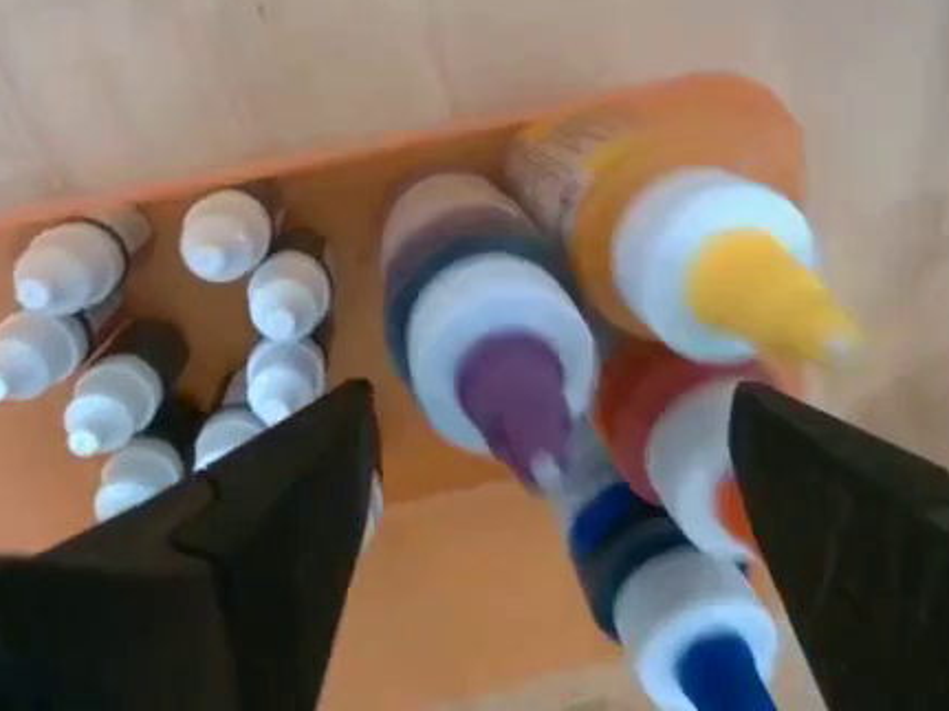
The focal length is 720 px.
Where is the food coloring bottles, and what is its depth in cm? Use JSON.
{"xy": [260, 296], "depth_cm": 15.0}
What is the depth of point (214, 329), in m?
0.192
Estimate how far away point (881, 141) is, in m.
0.204
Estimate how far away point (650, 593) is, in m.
0.131
